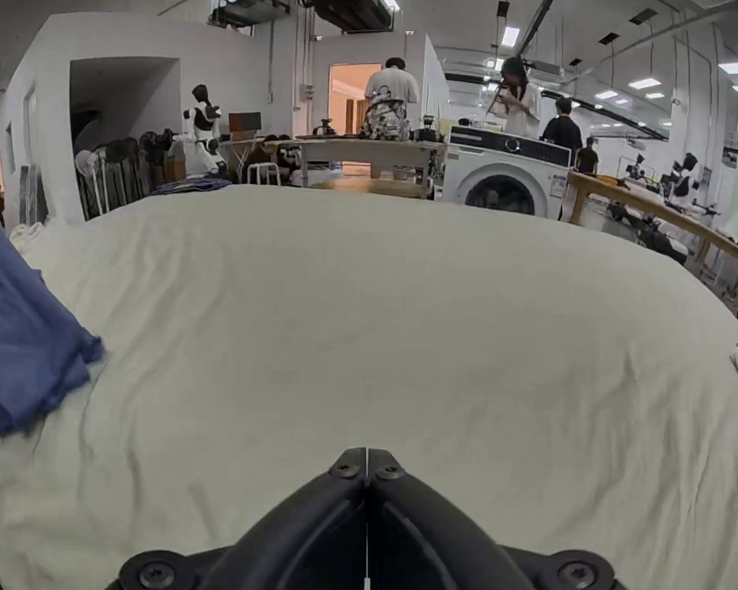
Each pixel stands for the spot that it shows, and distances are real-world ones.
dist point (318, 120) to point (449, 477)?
~7048 mm.
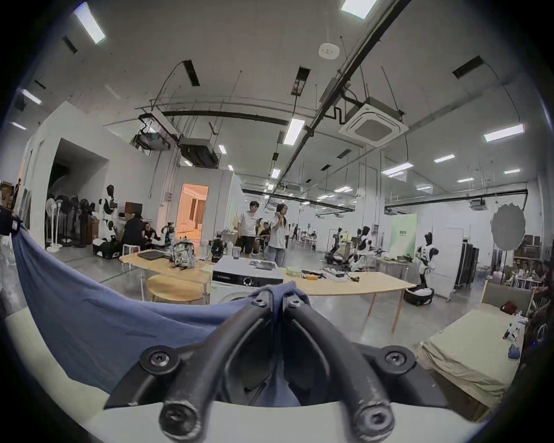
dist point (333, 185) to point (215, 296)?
~7954 mm.
